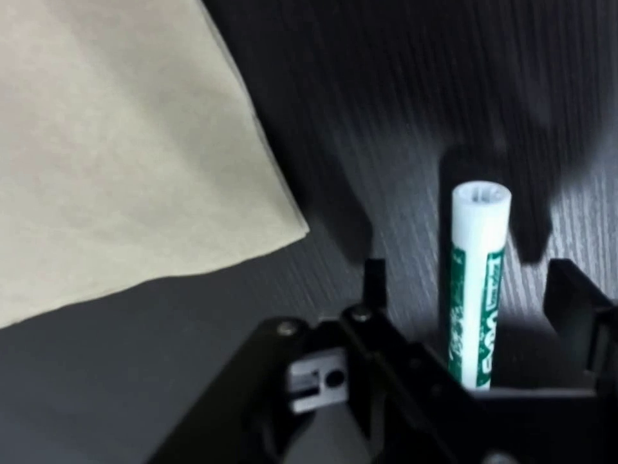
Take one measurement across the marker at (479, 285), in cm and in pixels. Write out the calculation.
True size ≈ 1.7 cm
Edges: (448, 284), (500, 286)
Apparent size = √((500 − 448)² + (286 − 284)²) = 52 px
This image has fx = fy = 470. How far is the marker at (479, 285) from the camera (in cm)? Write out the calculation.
Depth = focal length × true size / apparent size = 470 × 1.7 / 52 = 15.4 cm
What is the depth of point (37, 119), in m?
0.142
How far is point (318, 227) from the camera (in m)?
0.165
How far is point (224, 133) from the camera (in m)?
0.144
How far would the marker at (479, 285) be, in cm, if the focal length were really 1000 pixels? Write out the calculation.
Depth = focal length × true size / apparent size = 1000 × 1.7 / 52 = 32.7 cm
